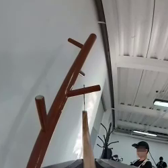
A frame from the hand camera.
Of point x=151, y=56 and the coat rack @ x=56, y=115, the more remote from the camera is point x=151, y=56.
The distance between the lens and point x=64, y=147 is 732 millimeters.
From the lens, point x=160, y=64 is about 1467 millimeters away.
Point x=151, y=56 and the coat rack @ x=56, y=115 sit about 1840 millimeters from each other.
